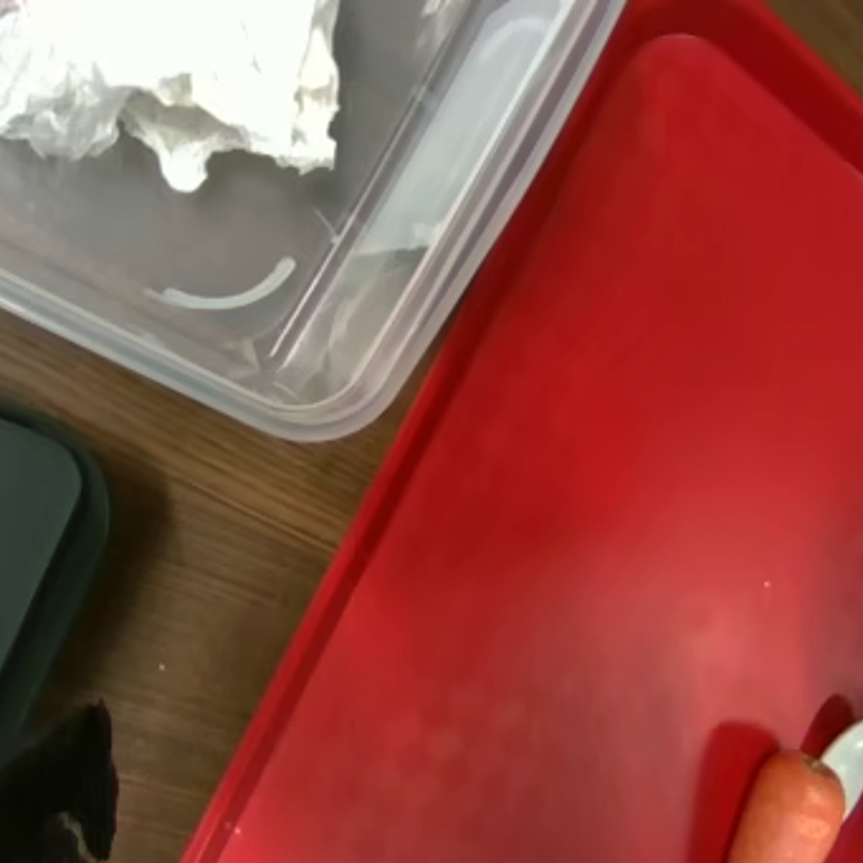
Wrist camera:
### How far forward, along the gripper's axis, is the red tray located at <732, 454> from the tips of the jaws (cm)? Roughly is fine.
22 cm

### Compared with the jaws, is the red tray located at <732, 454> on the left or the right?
Right

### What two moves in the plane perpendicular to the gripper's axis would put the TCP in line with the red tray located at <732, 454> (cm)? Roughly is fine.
9 cm right and 7 cm down

